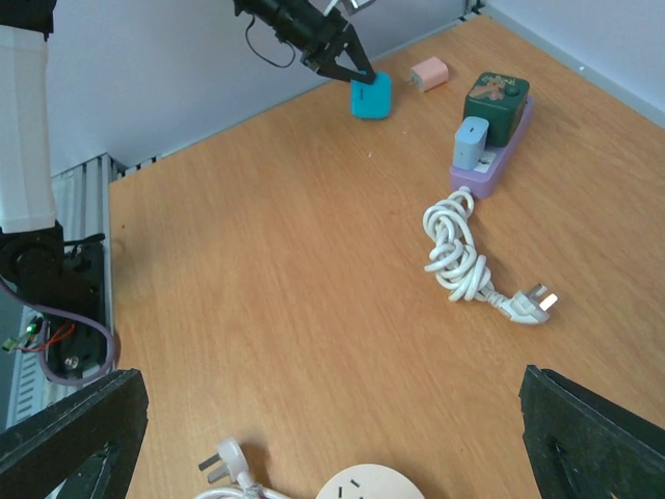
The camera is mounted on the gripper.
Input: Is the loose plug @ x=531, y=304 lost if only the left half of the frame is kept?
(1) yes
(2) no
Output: (1)
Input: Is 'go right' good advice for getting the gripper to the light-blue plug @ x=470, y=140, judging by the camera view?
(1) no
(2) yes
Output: (2)
